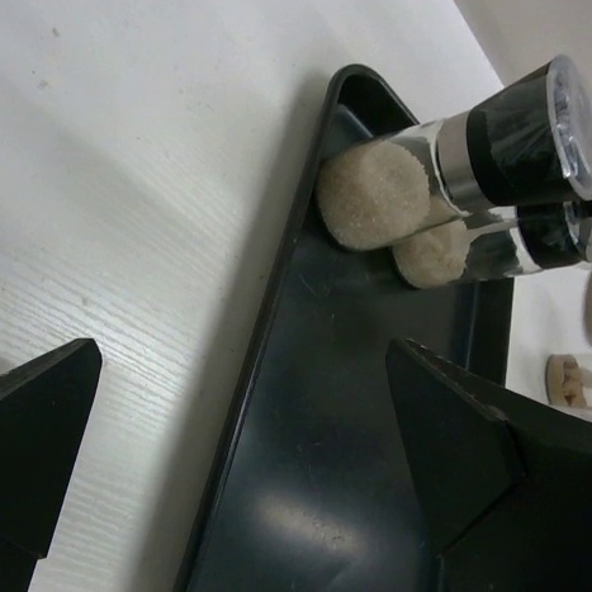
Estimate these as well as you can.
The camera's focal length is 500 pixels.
(1) Please say whether the tray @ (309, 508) lies to the right of the robot's hand.
Solution: yep
